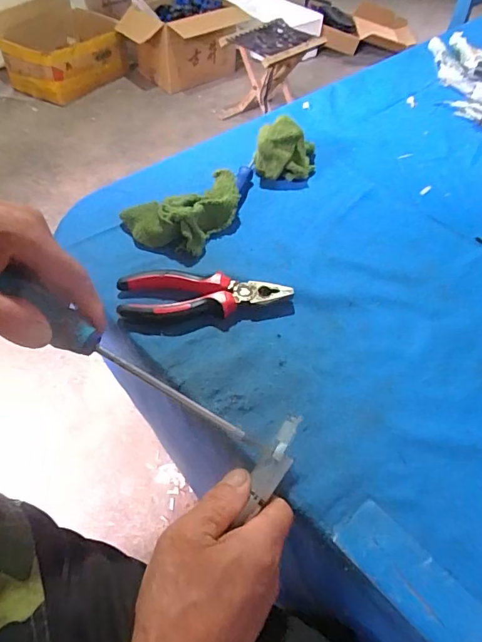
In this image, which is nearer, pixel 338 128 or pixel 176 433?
pixel 176 433

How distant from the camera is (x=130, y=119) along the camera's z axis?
73.92 inches

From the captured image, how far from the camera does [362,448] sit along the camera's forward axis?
0.348 meters

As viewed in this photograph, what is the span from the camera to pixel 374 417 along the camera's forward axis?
36.6 cm

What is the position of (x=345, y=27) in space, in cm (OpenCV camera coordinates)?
(52.5, -146.8, 225.5)

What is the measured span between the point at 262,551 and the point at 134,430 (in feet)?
2.634

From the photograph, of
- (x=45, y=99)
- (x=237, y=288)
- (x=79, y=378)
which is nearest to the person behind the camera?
(x=237, y=288)

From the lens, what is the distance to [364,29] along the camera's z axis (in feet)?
7.566

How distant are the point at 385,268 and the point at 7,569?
0.419 m

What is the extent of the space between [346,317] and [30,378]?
920mm

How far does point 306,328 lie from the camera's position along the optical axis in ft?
1.385

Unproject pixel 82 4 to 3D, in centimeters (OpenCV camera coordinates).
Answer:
(-71.1, -141.7, 201.7)

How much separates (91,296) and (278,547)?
0.663ft

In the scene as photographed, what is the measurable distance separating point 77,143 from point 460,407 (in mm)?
1819

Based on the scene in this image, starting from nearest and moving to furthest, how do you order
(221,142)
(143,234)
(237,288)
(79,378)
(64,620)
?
(64,620) → (237,288) → (143,234) → (221,142) → (79,378)

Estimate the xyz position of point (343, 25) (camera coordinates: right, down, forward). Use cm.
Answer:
(51.7, -149.0, 227.3)

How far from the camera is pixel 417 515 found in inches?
12.61

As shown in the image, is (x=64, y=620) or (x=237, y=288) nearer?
(x=64, y=620)

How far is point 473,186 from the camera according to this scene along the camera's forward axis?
0.566m

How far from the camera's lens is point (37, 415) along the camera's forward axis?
1.043 m

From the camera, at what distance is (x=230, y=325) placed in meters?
0.415

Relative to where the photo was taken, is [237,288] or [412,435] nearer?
[412,435]

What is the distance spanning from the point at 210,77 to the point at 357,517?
7.086ft
